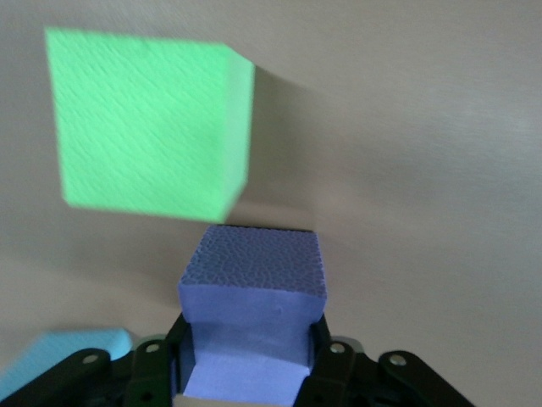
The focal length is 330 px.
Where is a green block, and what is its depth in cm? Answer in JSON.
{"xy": [147, 128], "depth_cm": 11.1}
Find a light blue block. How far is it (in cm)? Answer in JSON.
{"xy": [42, 354], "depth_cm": 20.3}
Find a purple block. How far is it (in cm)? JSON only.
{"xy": [252, 284], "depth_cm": 13.0}
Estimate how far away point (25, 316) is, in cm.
21.8
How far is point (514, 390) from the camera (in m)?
0.21
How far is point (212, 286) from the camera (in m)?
0.13
